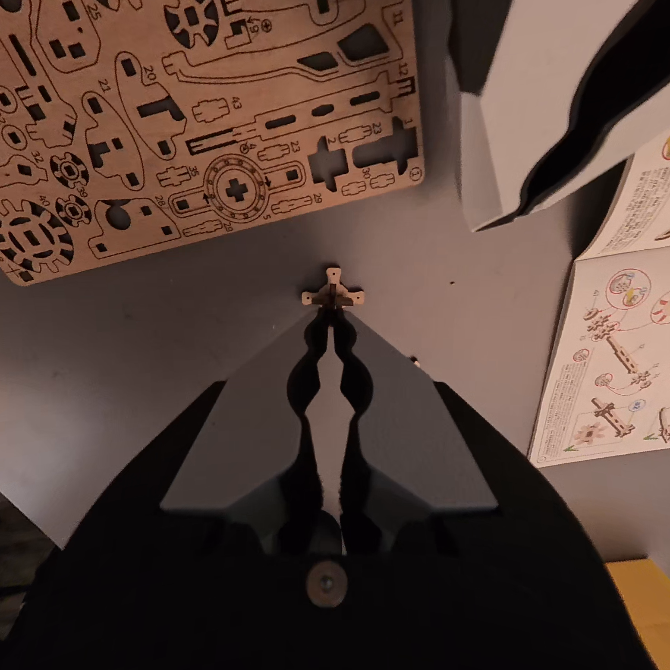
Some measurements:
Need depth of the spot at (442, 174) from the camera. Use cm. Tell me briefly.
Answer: Somewhere near 14.1 centimeters.
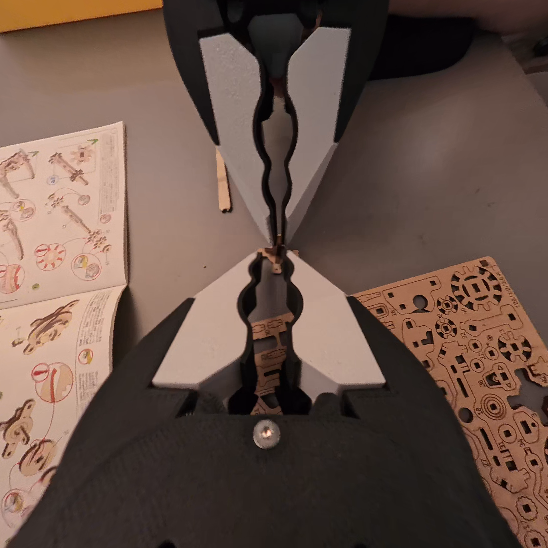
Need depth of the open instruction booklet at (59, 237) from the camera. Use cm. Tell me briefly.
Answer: Somewhere near 17.5 centimeters.
